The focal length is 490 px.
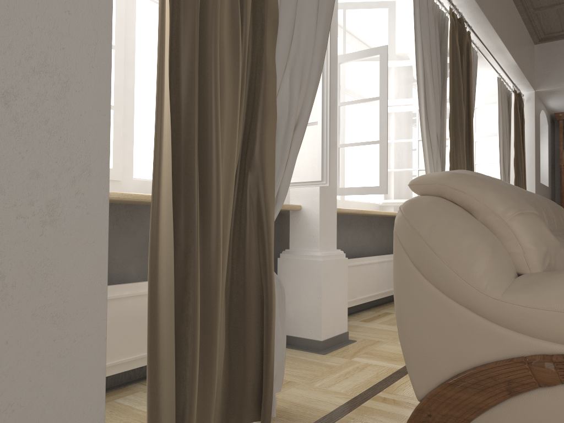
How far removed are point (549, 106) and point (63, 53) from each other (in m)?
6.96

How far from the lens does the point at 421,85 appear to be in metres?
3.06

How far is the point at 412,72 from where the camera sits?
4986 mm

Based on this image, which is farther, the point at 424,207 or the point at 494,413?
the point at 424,207

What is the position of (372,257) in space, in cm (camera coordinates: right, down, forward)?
(72, 37, 389)

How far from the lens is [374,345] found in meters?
2.80

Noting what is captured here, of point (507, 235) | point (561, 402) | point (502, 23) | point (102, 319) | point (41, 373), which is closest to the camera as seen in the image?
point (41, 373)

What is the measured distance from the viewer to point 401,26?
13.0 ft

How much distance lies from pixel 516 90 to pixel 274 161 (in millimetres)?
4723

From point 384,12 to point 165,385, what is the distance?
3.30 metres

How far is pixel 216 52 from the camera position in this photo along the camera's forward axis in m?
1.38

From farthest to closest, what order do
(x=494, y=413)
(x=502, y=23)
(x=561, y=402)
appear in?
(x=502, y=23)
(x=494, y=413)
(x=561, y=402)

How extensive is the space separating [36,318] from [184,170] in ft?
1.87

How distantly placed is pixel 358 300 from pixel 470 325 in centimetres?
220

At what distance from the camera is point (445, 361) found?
1546mm

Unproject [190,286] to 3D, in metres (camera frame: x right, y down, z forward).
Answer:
(-0.24, 0.20, 1.30)

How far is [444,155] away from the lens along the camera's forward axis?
350 centimetres

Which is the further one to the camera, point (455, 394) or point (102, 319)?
point (455, 394)

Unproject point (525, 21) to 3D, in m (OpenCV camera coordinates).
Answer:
(2.56, -2.00, 5.14)

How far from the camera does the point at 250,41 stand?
1664 mm

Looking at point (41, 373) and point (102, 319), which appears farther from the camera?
point (102, 319)

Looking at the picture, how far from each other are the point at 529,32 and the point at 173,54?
210 inches

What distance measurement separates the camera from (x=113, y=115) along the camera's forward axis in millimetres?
2177
